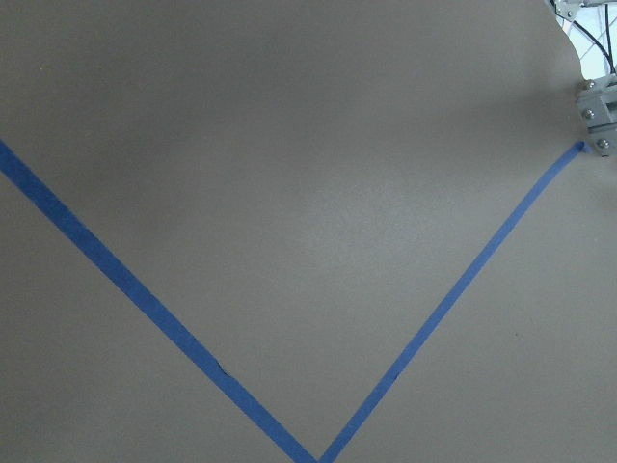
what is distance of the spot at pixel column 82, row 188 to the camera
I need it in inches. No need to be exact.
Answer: About 9 inches
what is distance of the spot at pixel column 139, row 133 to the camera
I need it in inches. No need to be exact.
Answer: About 10 inches
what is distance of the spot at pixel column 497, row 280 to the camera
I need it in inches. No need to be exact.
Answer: About 14 inches
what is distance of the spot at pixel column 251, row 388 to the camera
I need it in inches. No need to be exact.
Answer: About 11 inches
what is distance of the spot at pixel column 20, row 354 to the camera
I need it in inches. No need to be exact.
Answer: About 9 inches
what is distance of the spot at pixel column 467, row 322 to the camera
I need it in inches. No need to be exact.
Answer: About 14 inches
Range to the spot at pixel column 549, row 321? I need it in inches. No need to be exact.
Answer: About 15 inches
